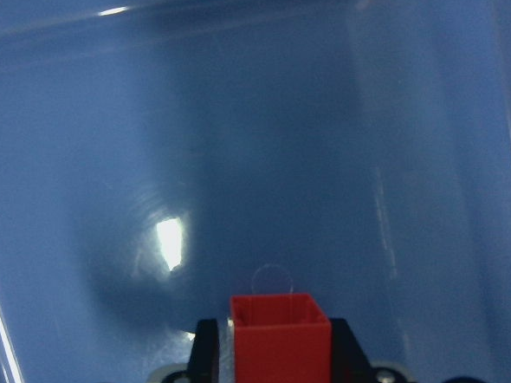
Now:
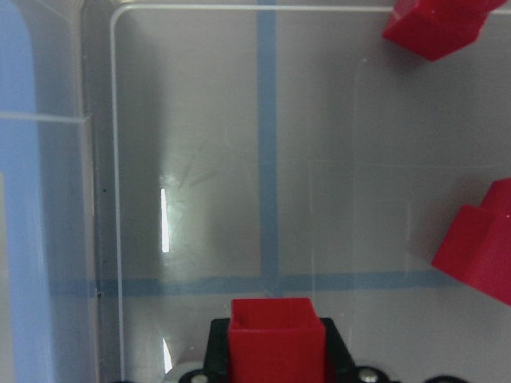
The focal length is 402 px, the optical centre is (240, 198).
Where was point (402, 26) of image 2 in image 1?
out of view
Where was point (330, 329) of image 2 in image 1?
on the gripper
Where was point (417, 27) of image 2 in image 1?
out of view
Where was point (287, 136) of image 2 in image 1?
out of view
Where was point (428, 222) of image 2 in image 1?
out of view
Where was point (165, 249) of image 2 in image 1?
out of view
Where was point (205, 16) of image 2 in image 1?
out of view
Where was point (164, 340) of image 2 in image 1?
out of view
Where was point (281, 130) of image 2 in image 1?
out of view
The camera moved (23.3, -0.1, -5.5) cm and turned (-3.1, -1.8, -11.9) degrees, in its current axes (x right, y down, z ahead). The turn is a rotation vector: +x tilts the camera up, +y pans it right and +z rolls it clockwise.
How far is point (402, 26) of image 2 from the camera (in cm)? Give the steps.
Match in image 1: out of view, so can't triangulate
Estimated depth ≈ 18.8 cm
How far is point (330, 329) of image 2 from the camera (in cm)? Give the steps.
Match in image 1: it moves with the camera, so can't triangulate
Estimated depth ≈ 14.5 cm
